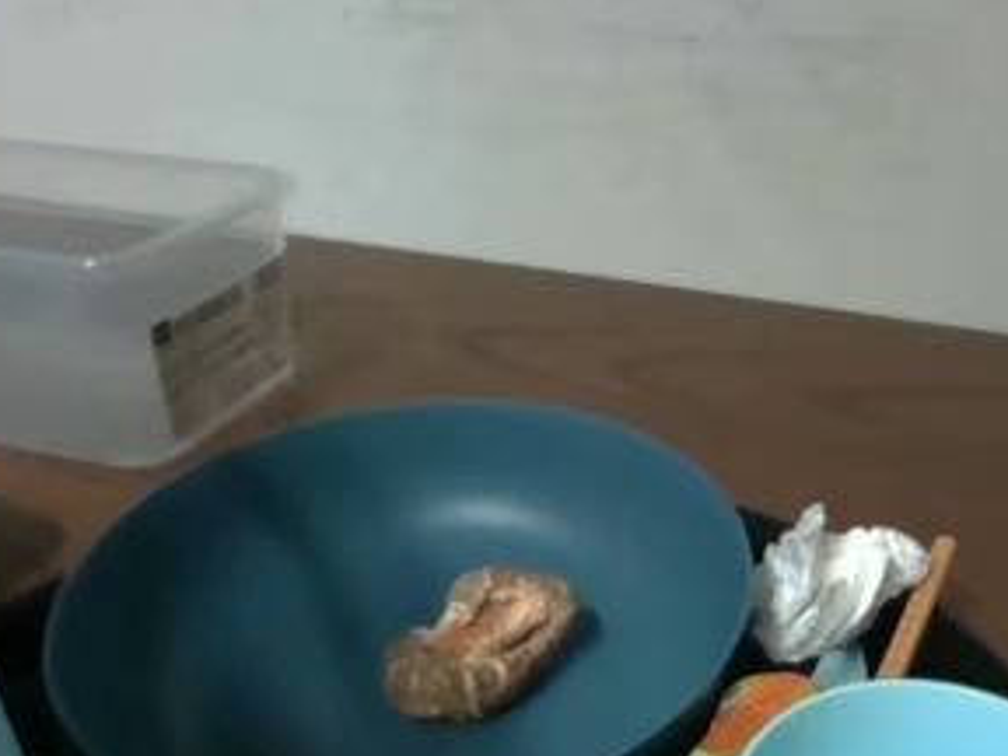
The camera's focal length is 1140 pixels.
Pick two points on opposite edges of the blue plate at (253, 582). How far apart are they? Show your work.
True size ≈ 19.4 cm
Edges: (58, 713), (739, 526)
Apparent size = √((739 − 58)² + (713 − 526)²) = 706 px
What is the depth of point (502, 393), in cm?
54.8
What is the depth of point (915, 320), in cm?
62.3
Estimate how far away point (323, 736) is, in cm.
33.7
